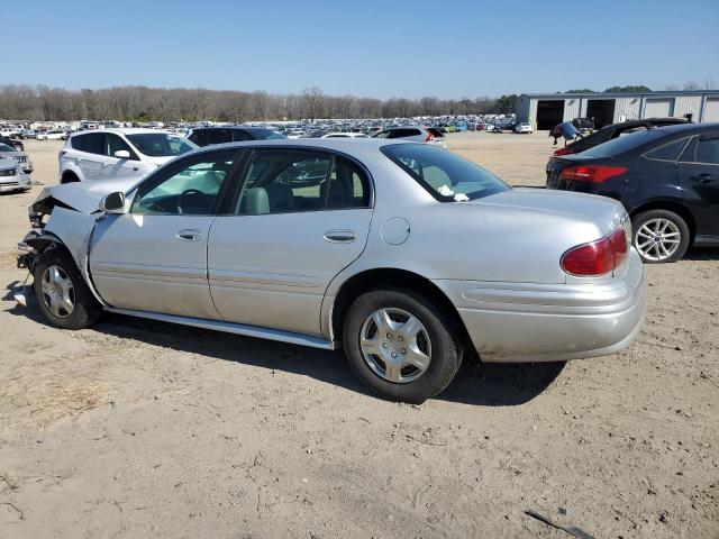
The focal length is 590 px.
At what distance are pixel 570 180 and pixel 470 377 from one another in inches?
158

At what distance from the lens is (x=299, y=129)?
59750 millimetres

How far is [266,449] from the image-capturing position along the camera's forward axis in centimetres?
318

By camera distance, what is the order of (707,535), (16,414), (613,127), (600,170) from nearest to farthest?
(707,535)
(16,414)
(600,170)
(613,127)

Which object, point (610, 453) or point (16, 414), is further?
point (16, 414)

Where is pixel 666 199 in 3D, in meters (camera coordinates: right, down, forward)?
(3.45, -0.79, 6.61)

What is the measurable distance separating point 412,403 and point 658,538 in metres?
1.50

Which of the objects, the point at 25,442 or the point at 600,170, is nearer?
the point at 25,442

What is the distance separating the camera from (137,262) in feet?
14.4

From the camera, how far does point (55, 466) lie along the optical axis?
3068mm

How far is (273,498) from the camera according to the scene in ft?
9.09

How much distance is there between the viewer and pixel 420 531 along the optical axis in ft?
8.27

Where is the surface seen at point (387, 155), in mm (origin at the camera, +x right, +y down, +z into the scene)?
(173, -718, 3709)

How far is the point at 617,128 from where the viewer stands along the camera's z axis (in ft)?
35.1

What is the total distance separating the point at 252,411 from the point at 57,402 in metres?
1.28

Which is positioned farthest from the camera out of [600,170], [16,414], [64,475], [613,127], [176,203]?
[613,127]

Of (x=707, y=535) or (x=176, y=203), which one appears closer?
(x=707, y=535)

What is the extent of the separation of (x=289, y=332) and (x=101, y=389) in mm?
1307

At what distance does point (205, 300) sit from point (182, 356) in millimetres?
605

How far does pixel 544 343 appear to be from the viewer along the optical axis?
3.18m

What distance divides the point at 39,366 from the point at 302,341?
205cm

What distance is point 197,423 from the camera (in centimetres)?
346

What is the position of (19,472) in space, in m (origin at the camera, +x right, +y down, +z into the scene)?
(-1.75, 1.04, 3.02)
